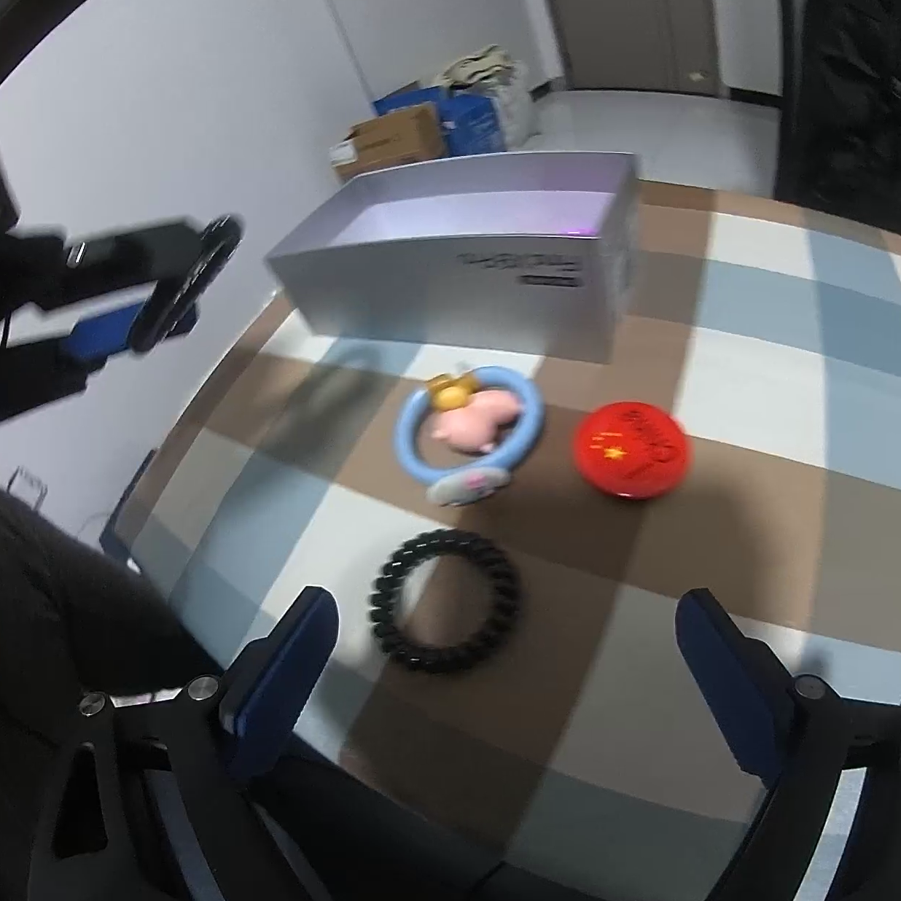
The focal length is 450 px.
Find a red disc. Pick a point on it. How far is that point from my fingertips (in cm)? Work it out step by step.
Where the fingertips would meet: at (513, 590), depth ≈ 12.9 cm
Red disc: at (629, 448), depth ≈ 15.5 cm
Forward = object depth - fingertip depth = 15.5 - 12.9 = 2.6 cm
Right of the fingertips ≈ 4.1 cm
Down from the fingertips ≈ -4.3 cm
Total distance = √(forward² + right² + down²) = √(2.6² + 4.1² + (-4.3)²) = 6.5 cm
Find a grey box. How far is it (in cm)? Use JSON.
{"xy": [512, 251], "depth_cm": 15.2}
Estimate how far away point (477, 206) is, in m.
0.24
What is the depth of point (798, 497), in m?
0.14
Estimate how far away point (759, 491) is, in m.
0.14
